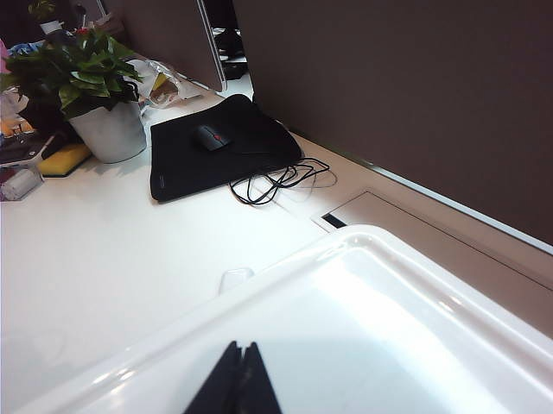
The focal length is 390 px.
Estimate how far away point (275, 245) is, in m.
0.56
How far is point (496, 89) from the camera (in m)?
0.41
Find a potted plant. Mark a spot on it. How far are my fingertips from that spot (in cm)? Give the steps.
Where the fingertips would meet: pixel (244, 358), depth ≈ 9.6 cm
Potted plant: pixel (85, 78), depth ≈ 73.4 cm
Forward = object depth − fingertip depth = 73.4 − 9.6 = 63.8 cm
Right of the fingertips ≈ -35.6 cm
Down from the fingertips ≈ -27.5 cm
Distance = √(forward² + right² + down²) = √(63.8² + (-35.6)² + (-27.5)²) = 78.1 cm
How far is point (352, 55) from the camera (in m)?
0.57
